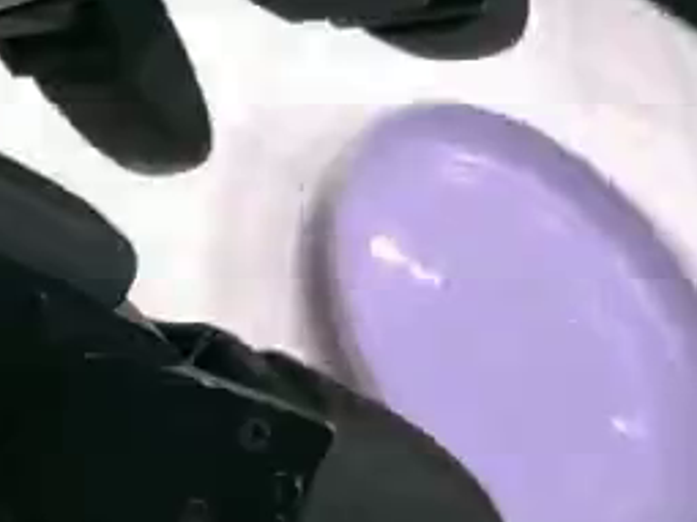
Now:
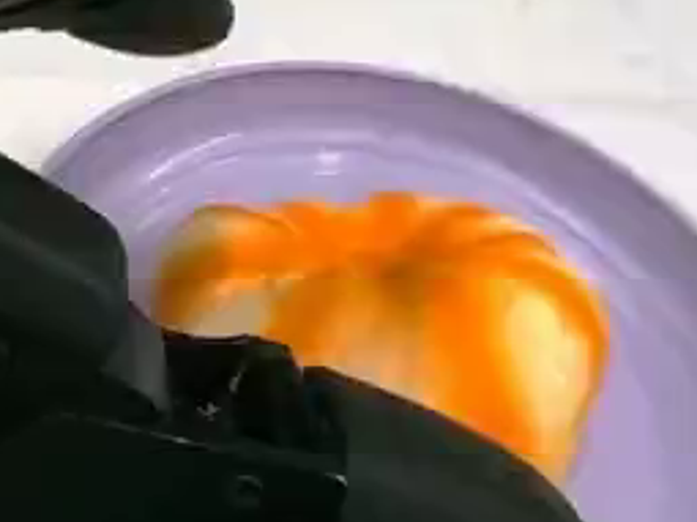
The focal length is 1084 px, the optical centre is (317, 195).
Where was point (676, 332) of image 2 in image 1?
[689, 394]
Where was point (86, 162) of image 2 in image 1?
[387, 129]
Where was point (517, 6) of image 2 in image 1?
[635, 143]
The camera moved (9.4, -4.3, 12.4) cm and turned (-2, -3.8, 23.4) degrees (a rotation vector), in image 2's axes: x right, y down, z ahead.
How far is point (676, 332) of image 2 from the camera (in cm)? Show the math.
Match in image 1: (689, 394)
Lens distortion: small
With the camera's turn undone = (689, 394) rotated by (2, 3.8, -23.4) degrees = (811, 179)
Shift in y = 179 - 332 = -153 px
Pixels from centre = 179 - 195 = -16 px
Depth = (focal length × move down - pixels from centre × move ahead) / shift = (1084 × (-4.3) - (-16) × 12.4) / (-153) = (-4661.2 - (-198.4)) / (-153) = -4462.8 / (-153) = 29.2 cm
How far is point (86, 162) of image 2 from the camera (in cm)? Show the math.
Match in image 1: (387, 129)
Lens distortion: small
With the camera's turn undone = (387, 129) rotated by (2, 3.8, -23.4) degrees = (418, 54)
Shift in x = 418 - 86 = 332 px
Pixels from centre = 418 - 317 = 101 px
Depth = (focal length × move right - pixels from centre × move ahead) / shift = (1084 × 9.4 - 101 × 12.4) / 332 = (10189.6 - 1252.4) / 332 = 8937.2 / 332 = 26.9 cm
